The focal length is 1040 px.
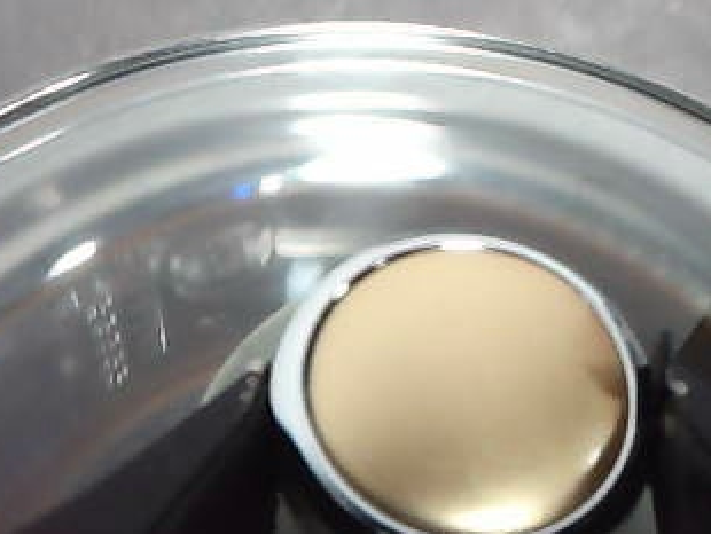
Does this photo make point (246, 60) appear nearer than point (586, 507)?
No

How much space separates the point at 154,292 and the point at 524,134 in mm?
83

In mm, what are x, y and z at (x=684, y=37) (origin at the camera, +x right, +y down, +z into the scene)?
(152, -106, 465)

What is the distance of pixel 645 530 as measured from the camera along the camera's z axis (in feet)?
0.40

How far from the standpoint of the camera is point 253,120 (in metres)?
0.22

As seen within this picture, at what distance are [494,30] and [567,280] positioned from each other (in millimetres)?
354

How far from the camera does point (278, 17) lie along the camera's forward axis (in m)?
0.46

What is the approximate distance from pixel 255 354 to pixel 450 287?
0.04 meters

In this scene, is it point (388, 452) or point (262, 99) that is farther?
point (262, 99)

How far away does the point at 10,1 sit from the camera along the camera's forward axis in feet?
1.47

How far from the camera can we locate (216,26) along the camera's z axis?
0.45m

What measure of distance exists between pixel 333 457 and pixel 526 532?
0.071 feet

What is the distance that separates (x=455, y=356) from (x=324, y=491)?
2.1 centimetres

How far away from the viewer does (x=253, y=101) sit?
0.22 m

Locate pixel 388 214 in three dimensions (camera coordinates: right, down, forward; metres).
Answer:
(0.007, -0.011, 0.221)

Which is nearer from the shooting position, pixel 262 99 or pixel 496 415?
pixel 496 415

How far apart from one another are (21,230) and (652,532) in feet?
0.45

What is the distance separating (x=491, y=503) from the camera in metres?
0.11

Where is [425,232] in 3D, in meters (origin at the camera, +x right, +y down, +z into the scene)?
(0.015, -0.007, 0.221)

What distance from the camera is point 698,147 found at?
0.685ft

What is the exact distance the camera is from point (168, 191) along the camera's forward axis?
0.713 feet
